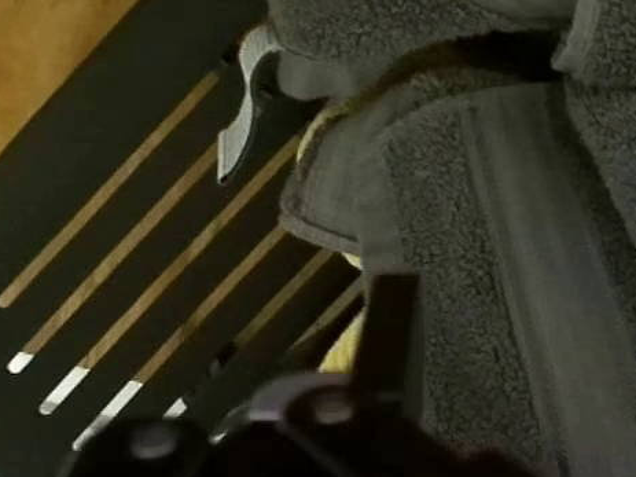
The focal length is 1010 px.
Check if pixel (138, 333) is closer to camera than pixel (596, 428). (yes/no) no
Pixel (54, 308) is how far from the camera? Roughly 543 mm.
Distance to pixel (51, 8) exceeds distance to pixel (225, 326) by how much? Just about 447 mm.
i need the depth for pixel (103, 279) That's 537 mm.
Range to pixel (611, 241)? Maybe 341 mm.
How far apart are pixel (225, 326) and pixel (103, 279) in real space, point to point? About 64 mm, straight-line.
